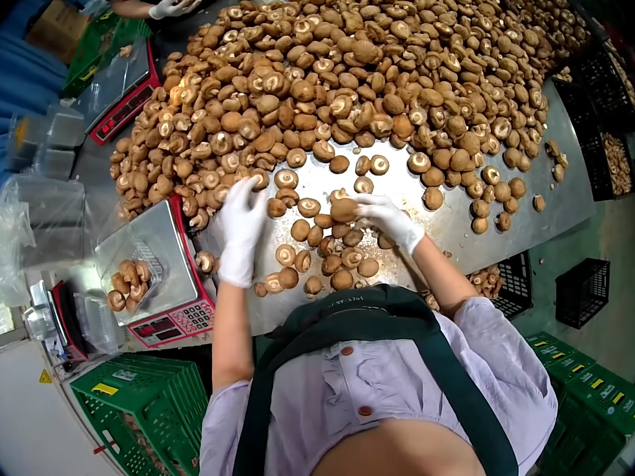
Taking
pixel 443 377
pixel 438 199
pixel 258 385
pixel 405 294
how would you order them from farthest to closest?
pixel 438 199
pixel 405 294
pixel 258 385
pixel 443 377

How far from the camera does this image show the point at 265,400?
226mm

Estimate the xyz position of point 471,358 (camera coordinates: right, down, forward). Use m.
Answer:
(0.166, 0.128, 0.210)

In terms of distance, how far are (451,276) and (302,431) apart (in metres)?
0.332

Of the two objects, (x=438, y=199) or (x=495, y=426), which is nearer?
(x=495, y=426)

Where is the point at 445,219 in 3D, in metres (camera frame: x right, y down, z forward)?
(0.287, -0.043, 0.512)

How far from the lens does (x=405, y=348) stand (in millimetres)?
234

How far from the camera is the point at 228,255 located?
396mm

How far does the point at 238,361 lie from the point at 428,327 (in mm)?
301

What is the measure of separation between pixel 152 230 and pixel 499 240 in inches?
31.55

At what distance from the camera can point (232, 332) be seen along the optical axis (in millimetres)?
376

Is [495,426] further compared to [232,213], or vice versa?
[232,213]

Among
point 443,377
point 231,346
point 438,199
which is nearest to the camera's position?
point 443,377

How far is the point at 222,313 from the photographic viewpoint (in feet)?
1.250

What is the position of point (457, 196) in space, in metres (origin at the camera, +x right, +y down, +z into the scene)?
(0.319, -0.097, 0.508)

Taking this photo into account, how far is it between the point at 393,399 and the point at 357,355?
0.220ft

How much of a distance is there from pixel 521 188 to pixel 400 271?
1.262ft

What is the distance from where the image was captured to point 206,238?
55.4 cm

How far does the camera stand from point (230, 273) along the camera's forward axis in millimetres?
391

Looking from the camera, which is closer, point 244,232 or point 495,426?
point 495,426

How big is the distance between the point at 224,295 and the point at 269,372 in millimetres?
173

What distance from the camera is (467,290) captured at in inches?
14.51

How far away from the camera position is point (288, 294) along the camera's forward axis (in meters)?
0.535
